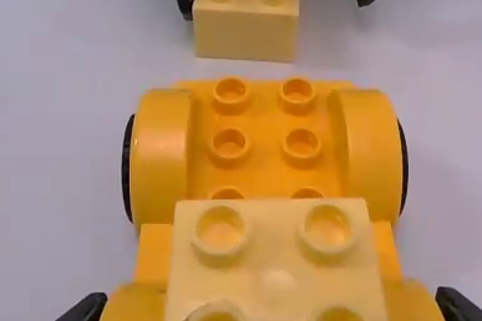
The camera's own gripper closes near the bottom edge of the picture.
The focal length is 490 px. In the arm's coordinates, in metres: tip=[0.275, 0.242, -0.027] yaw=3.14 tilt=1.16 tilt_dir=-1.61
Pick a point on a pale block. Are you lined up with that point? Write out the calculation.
Pale block: at (278, 270)
Going straight down, the gripper lands at: (274, 319)
Gap right in the picture ≈ -0.001 m
Gap up in the picture ≈ -0.003 m
Picture right, in the arm's axes = (cos(yaw), sin(yaw)) = (cos(3.14), sin(3.14)) = (-1.000, 0.002)
Picture up, in the arm's axes = (-sin(yaw), cos(yaw)) = (-0.002, -1.000)
Move = gap right * picture right + gap up * picture up = -0.001 * (-1.000, 0.002) + (-0.003) * (-0.002, -1.000) = (0.001, 0.003) m
New position = tip + move = (0.275, 0.242) + (0.001, 0.003) = (0.276, 0.245) m
Distance to move = sqrt(0.001^2 + 0.003^2) = 0.003 m
Lined up (within 0.02 m)? 0.003 < 0.02, so yes
